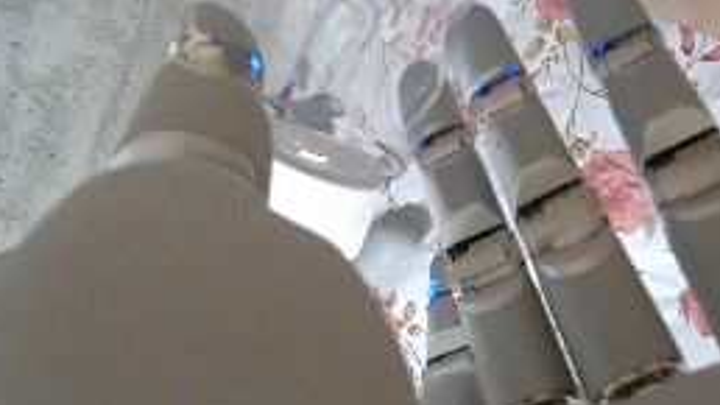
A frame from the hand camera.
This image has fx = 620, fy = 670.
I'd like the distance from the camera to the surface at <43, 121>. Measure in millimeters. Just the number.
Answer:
818
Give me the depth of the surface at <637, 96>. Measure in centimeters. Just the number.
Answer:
11.3
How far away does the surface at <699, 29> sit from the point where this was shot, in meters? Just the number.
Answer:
0.493
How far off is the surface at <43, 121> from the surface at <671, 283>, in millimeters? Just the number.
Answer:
738
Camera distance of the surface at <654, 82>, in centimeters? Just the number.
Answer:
11.2
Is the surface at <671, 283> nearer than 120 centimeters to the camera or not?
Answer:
yes
